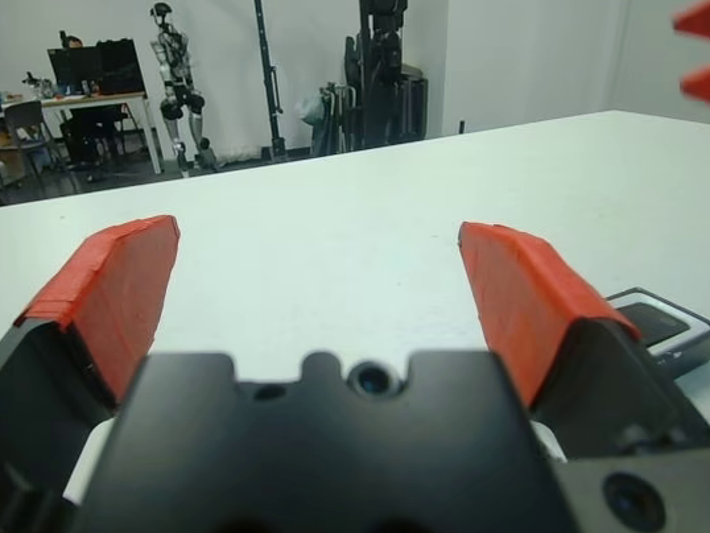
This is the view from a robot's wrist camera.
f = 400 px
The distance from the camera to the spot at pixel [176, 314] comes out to 27.2 cm.
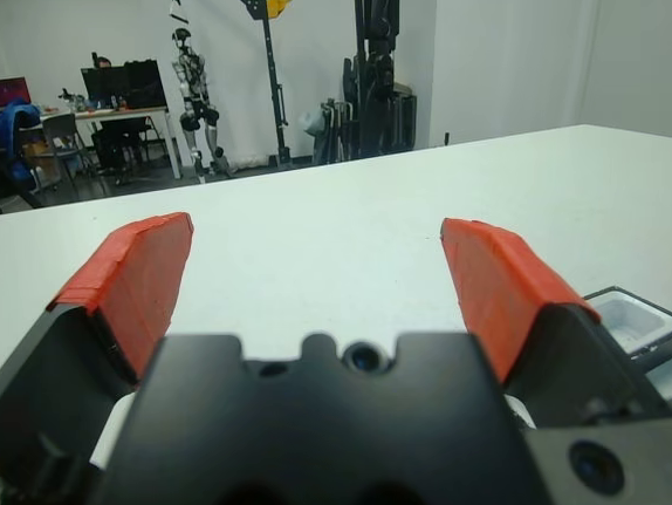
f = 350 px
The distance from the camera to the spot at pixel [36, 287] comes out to 31.8 cm.
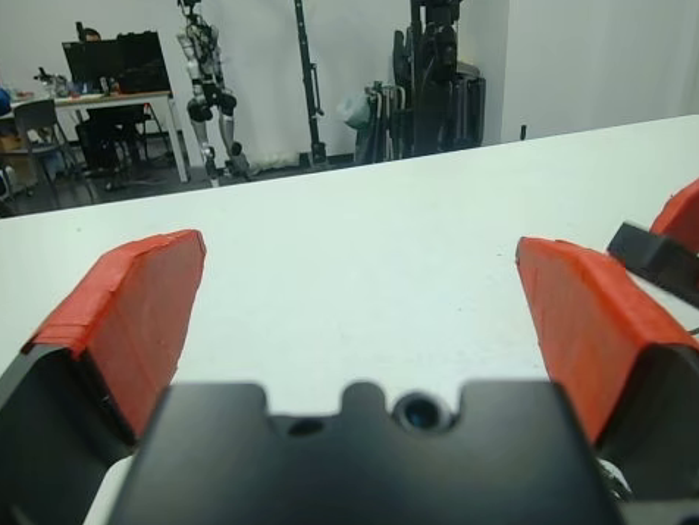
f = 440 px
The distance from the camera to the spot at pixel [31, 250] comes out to 44.7 cm.
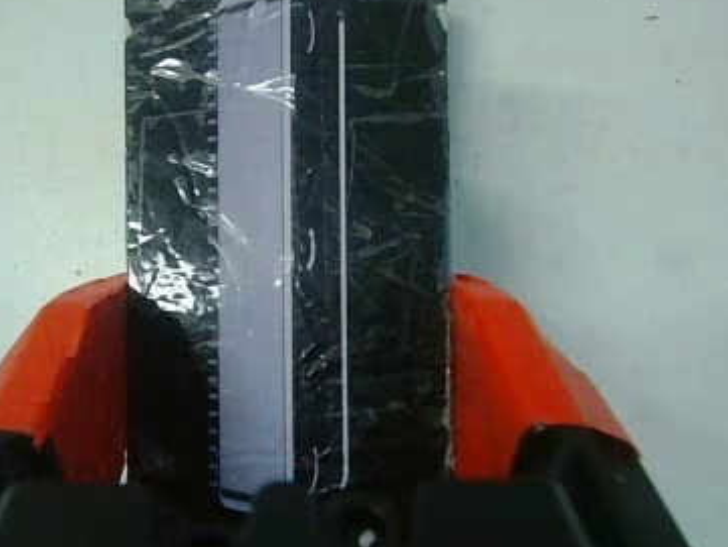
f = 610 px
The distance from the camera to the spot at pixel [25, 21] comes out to 19.1 cm.
